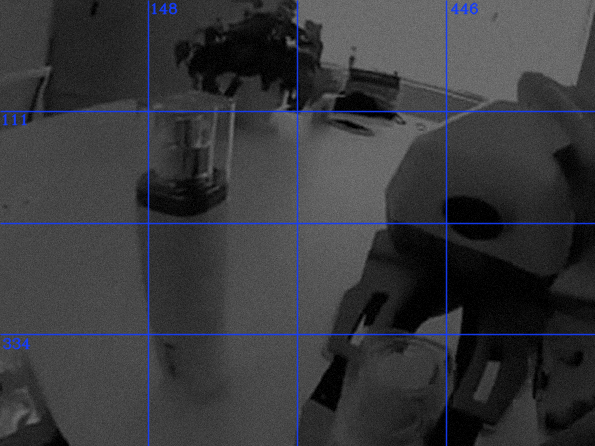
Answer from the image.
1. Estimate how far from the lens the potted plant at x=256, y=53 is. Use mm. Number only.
832
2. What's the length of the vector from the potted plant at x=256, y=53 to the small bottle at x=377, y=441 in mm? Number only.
871
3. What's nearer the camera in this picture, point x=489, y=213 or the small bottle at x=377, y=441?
small bottle at x=377, y=441
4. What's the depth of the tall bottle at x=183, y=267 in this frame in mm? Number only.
178
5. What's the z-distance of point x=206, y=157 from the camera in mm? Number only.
173
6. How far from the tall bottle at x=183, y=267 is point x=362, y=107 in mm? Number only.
1407
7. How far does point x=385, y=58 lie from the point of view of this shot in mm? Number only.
2225
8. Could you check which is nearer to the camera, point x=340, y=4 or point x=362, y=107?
point x=362, y=107
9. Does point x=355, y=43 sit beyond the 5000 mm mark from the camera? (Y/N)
N
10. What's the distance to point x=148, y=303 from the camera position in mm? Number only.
198
